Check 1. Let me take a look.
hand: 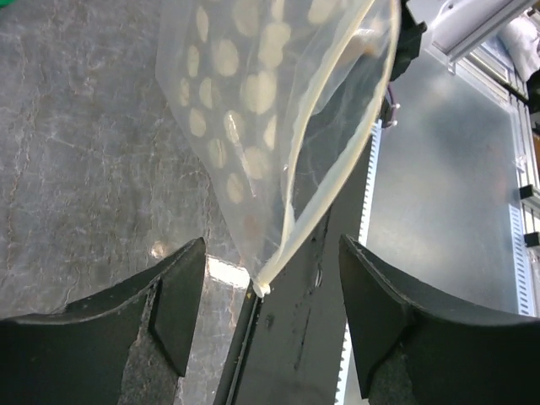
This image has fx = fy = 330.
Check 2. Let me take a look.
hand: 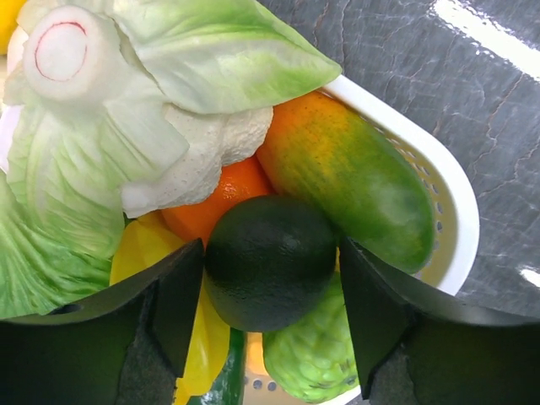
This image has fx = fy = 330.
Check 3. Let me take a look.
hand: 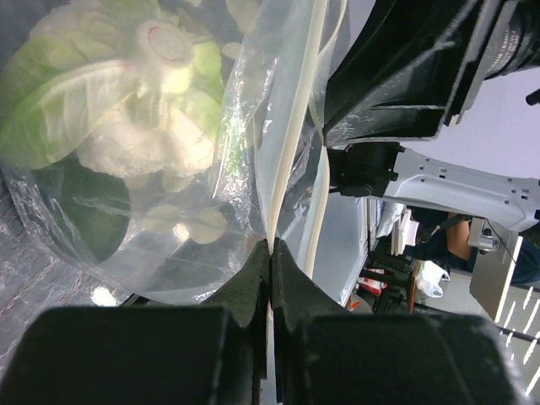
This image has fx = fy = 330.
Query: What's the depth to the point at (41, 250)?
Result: 0.229 metres
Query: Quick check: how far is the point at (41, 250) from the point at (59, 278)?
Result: 0.027 metres
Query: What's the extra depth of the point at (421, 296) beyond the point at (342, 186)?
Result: 2.930 metres
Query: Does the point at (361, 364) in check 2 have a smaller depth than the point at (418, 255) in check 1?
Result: Yep
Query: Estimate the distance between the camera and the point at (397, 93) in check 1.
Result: 0.622 metres
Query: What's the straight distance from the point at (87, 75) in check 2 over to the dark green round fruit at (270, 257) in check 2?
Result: 0.091 metres
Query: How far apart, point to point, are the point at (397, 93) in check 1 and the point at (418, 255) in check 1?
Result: 0.312 metres
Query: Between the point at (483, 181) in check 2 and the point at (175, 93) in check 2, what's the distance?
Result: 0.230 metres
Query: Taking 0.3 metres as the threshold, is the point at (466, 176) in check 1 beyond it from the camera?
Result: Yep
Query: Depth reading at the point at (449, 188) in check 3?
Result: 0.453 metres
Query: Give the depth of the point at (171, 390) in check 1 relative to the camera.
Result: 0.102 metres
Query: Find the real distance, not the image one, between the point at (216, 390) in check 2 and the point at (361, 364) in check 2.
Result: 0.130 metres
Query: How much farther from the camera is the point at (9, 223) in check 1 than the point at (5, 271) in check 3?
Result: 0.077 metres
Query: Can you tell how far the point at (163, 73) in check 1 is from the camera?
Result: 0.406 metres
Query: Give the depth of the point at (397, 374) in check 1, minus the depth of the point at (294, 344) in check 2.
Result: -0.091 metres
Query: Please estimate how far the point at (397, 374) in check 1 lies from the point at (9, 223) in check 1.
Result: 0.339 metres
